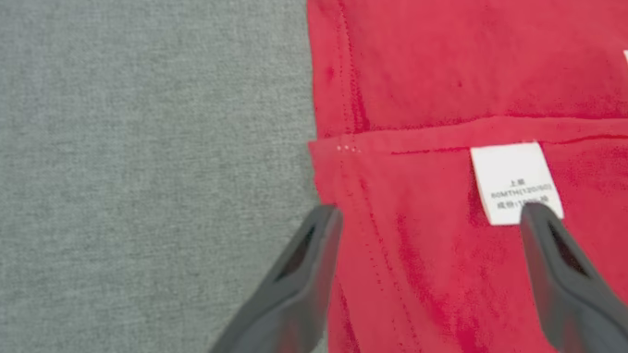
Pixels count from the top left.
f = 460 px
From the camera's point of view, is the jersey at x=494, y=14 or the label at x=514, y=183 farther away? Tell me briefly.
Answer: That's the jersey.
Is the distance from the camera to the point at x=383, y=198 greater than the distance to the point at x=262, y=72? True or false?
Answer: False.
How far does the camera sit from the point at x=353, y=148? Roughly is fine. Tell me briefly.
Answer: It's about 165 mm away.
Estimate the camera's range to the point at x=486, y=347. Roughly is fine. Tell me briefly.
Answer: Roughly 148 mm from the viewpoint.
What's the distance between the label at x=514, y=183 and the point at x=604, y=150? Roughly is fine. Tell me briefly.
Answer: approx 42 mm
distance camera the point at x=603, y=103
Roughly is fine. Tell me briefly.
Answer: It's about 169 mm away.
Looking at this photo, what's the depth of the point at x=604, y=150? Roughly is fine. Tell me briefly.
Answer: About 156 mm from the camera.
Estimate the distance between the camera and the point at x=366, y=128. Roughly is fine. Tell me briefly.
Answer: Approximately 182 mm.
